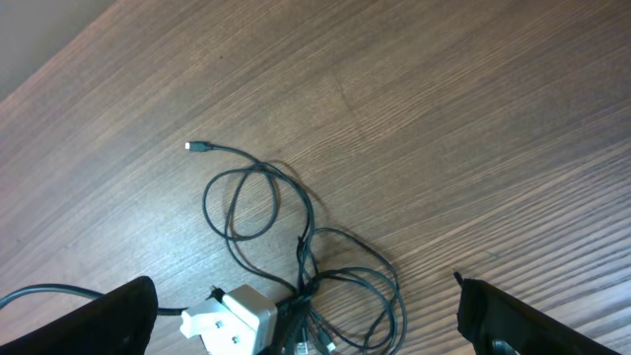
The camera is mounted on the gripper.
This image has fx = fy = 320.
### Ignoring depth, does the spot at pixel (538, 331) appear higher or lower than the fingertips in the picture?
The spot at pixel (538, 331) is lower in the picture.

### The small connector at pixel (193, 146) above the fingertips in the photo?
Yes.

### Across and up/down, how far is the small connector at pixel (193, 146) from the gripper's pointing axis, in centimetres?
Move the gripper 15.5 centimetres to the left and 6.4 centimetres down.

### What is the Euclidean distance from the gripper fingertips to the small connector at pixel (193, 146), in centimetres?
35.9 centimetres from the fingertips.

